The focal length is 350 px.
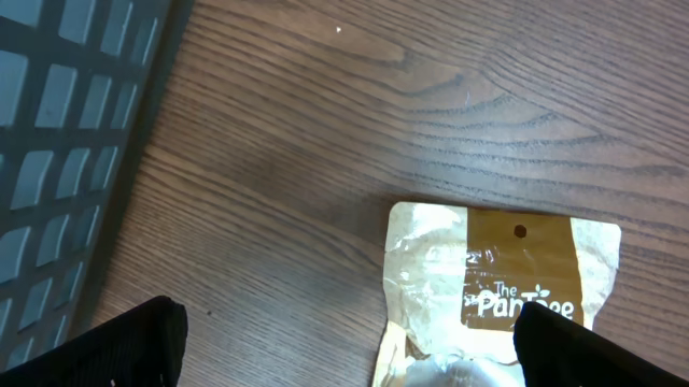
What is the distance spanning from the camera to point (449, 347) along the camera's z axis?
8.09 inches

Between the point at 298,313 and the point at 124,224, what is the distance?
0.464ft

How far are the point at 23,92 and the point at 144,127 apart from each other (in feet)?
0.371

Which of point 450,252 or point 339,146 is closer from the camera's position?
point 450,252

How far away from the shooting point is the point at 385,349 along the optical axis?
24.2 cm

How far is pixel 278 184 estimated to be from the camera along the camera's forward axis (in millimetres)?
237

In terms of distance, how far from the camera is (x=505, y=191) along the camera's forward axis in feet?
0.739

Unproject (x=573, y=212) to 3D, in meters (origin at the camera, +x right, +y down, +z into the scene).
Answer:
(0.146, 0.011, 0.223)

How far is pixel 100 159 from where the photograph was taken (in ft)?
0.602

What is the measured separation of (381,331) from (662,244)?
0.190 meters

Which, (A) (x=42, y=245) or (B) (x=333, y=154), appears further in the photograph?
(B) (x=333, y=154)

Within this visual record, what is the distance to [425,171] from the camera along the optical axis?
0.228 meters

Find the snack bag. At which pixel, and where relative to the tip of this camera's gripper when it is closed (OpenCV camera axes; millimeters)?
(543, 285), offset (110, 17, 97)

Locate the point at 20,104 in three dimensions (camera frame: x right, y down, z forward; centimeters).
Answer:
(-11.8, -3.3, 12.5)

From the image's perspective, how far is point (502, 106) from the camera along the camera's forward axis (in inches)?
8.62

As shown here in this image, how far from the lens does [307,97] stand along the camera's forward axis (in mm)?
228

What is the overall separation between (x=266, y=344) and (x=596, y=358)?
228mm
